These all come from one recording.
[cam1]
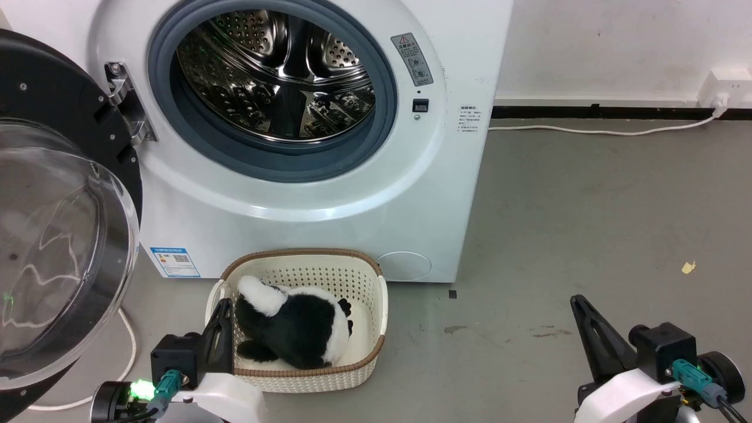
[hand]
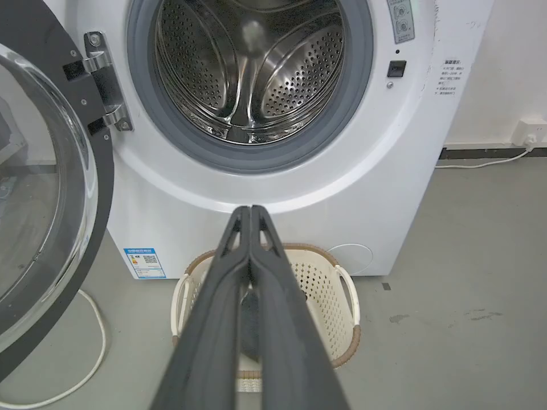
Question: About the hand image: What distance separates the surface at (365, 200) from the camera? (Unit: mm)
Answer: around 504 millimetres

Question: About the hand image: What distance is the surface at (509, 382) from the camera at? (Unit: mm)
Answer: around 513 millimetres

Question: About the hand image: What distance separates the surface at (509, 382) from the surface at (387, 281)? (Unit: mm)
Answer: around 273 millimetres

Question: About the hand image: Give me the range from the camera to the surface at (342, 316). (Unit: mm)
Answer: around 493 millimetres

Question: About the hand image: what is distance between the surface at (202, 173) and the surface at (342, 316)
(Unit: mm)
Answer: around 348 millimetres

